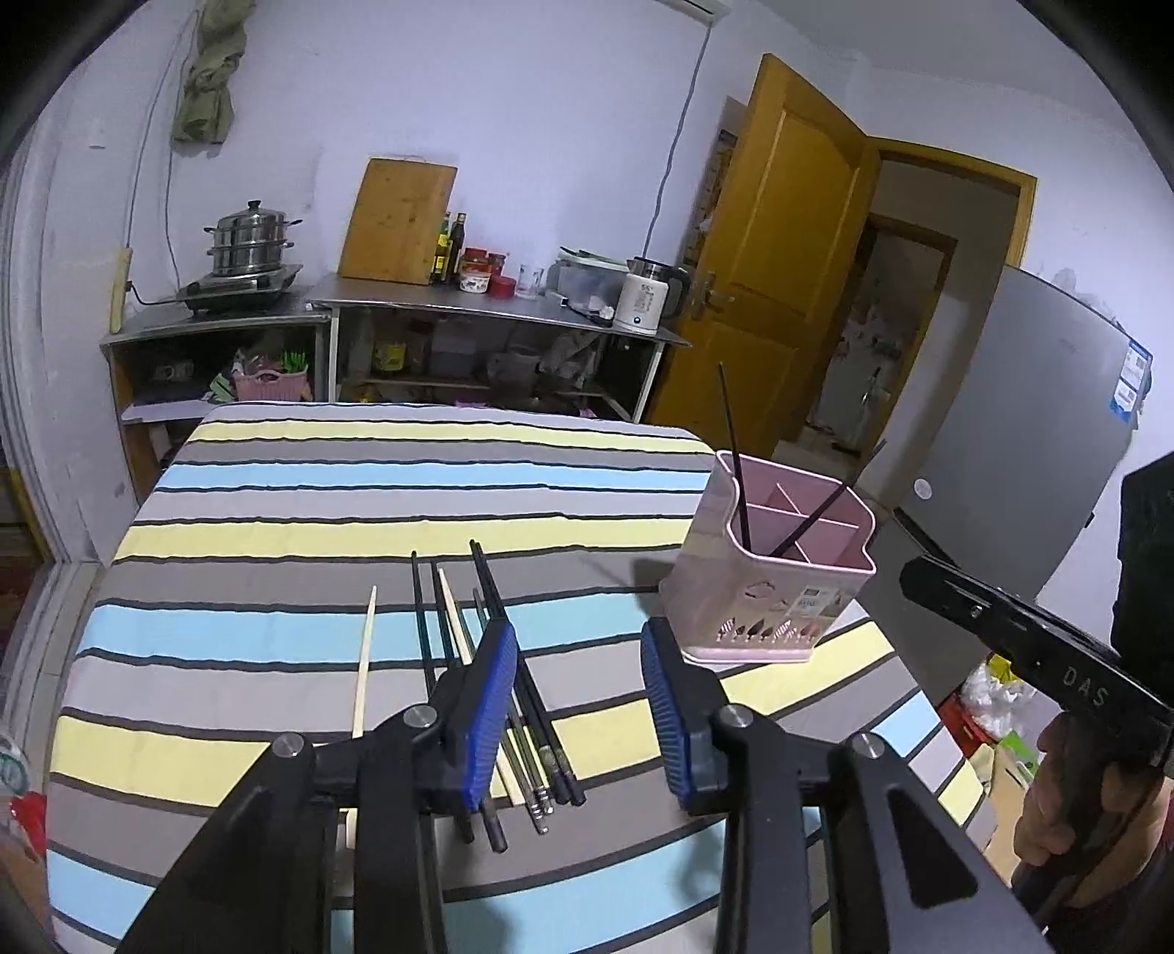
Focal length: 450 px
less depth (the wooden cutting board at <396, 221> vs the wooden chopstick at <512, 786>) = the wooden chopstick
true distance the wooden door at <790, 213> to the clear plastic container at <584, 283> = 87 cm
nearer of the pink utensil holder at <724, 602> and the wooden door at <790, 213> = the pink utensil holder
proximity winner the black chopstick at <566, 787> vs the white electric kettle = the black chopstick
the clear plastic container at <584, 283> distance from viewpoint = 141 cm
